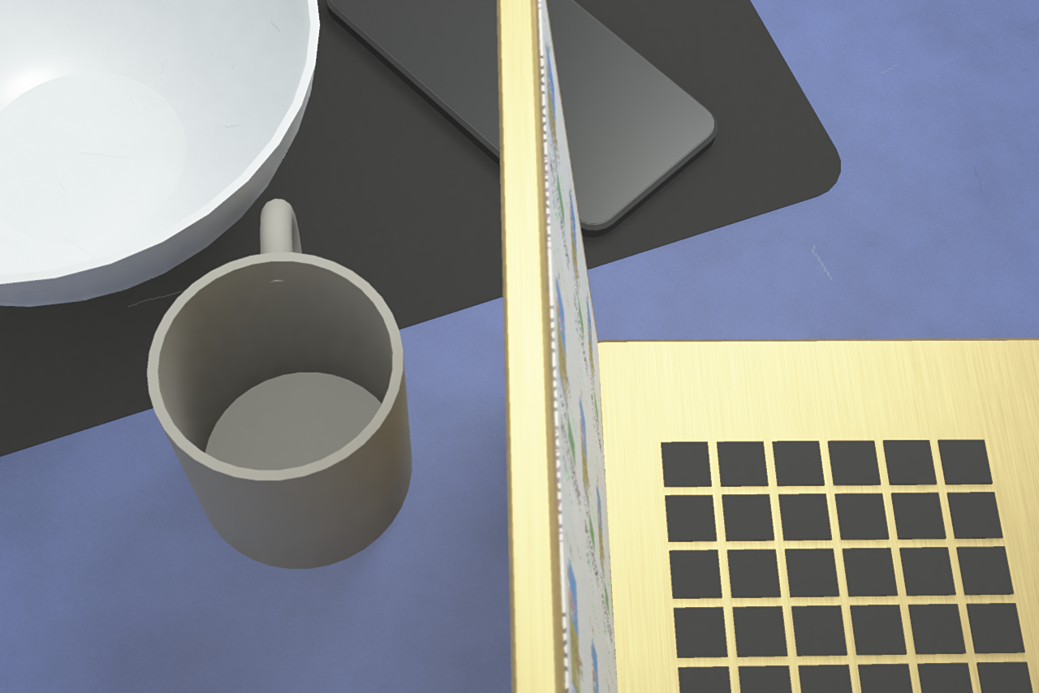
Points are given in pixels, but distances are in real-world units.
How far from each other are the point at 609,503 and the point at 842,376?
9.6 cm

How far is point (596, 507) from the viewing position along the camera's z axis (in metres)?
0.364

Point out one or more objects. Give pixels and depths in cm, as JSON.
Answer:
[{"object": "mug", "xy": [286, 401], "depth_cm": 46.9}]

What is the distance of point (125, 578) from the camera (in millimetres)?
444

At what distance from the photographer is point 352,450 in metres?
0.379

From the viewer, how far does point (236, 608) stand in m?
0.441

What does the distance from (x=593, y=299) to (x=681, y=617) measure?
12.5 cm

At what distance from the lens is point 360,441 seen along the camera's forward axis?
0.380m

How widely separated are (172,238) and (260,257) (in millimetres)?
32

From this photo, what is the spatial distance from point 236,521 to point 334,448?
2.25 inches

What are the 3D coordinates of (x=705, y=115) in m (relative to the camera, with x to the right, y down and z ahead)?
(0.072, -0.089, 0.525)

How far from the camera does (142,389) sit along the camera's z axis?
0.473 m

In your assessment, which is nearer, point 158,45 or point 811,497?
point 811,497

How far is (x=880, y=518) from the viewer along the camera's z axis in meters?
0.449

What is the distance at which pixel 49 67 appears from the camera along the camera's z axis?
0.526 m

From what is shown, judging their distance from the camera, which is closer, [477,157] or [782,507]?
[782,507]

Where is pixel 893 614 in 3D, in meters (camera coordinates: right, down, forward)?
(0.120, 0.086, 0.435)

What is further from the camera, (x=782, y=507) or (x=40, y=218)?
(x=40, y=218)
